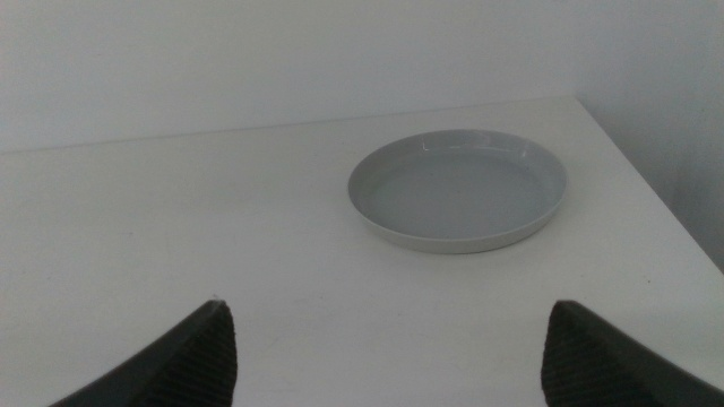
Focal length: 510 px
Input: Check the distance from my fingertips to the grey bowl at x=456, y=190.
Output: 13.6 in
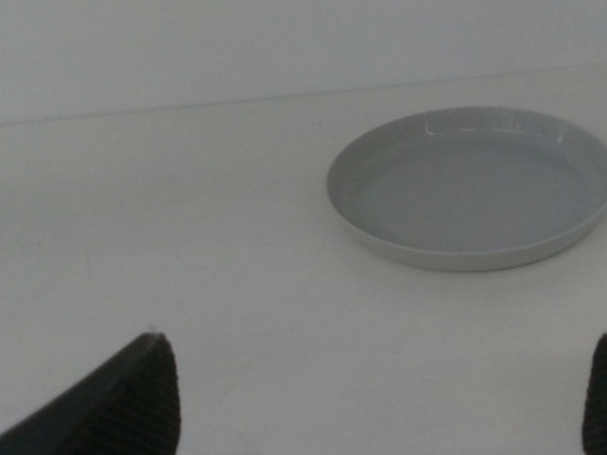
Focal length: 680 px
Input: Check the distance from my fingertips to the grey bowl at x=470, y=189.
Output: 13.5 in
